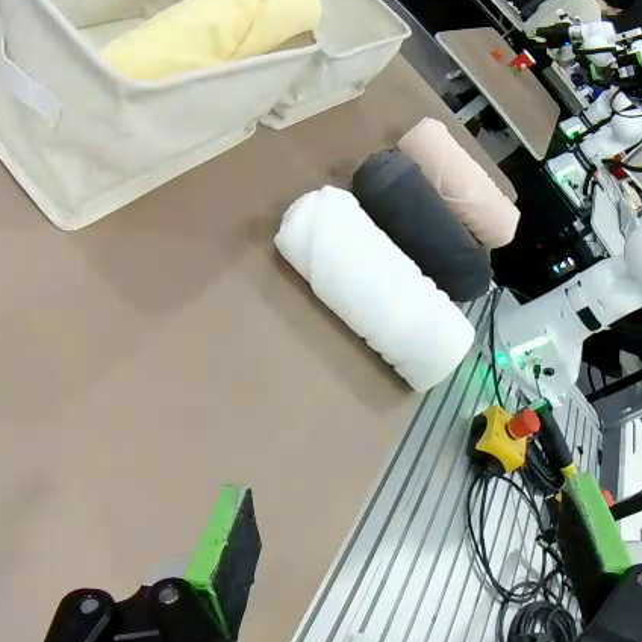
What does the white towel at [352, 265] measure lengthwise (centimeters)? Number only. 20.8
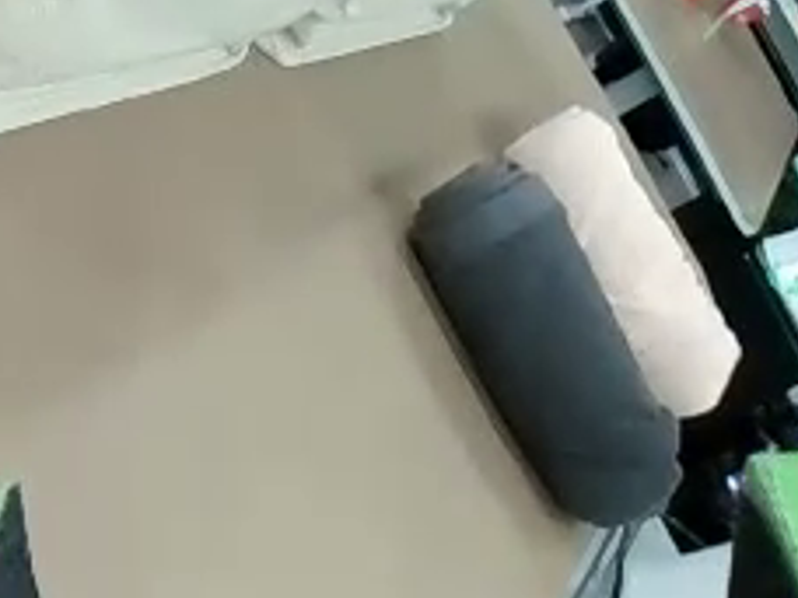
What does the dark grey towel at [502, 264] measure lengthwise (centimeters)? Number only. 20.2
